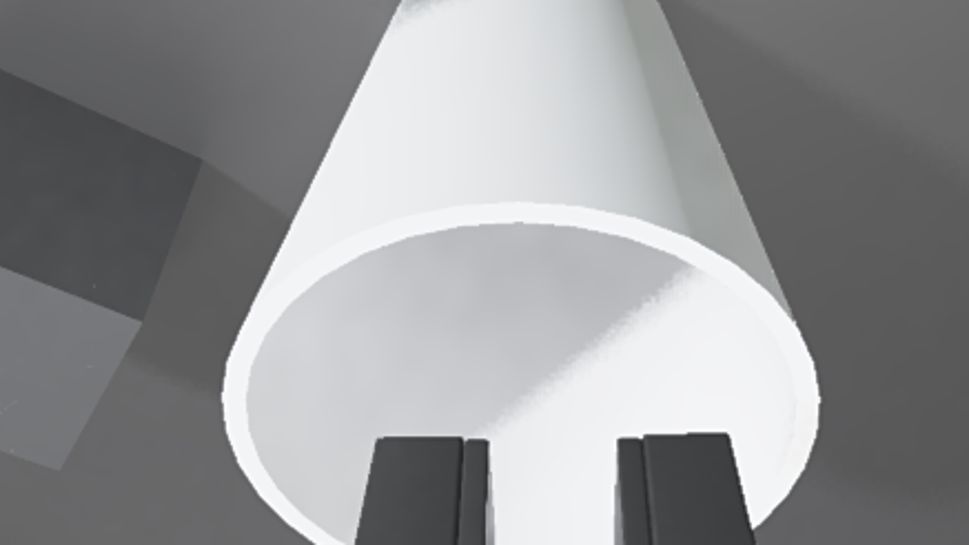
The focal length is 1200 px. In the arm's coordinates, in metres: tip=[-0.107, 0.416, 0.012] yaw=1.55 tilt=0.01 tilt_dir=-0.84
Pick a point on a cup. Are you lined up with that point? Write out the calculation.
Cup: pixel (519, 311)
Spot straight below the gripper: (552, 211)
Error right in the image: about -0.007 m
Error up in the image: about -0.069 m
Image right, in the arm's axes = (cos(yaw), sin(yaw)) = (cos(1.55), sin(1.55)) = (0.021, 1.000)
Image up, in the arm's axes = (-sin(yaw), cos(yaw)) = (-1.000, 0.021)
Move = error right * image right + error up * image up = -0.007 * (0.021, 1.000) + (-0.069) * (-1.000, 0.021) = (0.069, -0.008) m
New position = tip + move = (-0.107, 0.416) + (0.069, -0.008) = (-0.038, 0.408) m
Length of the move = sqrt(0.069^2 + (-0.008)^2) = 0.069 m
Lined up (within 0.02 m)? 0.069 >= 0.02, so no
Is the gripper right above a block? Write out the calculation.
Block: pixel (3, 266)
Spot straight below the gripper: (552, 211)
Error right in the image: about -0.096 m
Error up in the image: about -0.048 m
Image right, in the arm's axes = (cos(yaw), sin(yaw)) = (cos(1.55), sin(1.55)) = (0.021, 1.000)
Image up, in the arm's axes = (-sin(yaw), cos(yaw)) = (-1.000, 0.021)
Move = error right * image right + error up * image up = -0.096 * (0.021, 1.000) + (-0.048) * (-1.000, 0.021) = (0.046, -0.097) m
New position = tip + move = (-0.107, 0.416) + (0.046, -0.097) = (-0.061, 0.319) m
Length of the move = sqrt(0.046^2 + (-0.097)^2) = 0.107 m
Lined up (within 0.02 m)? 0.107 >= 0.02, so no
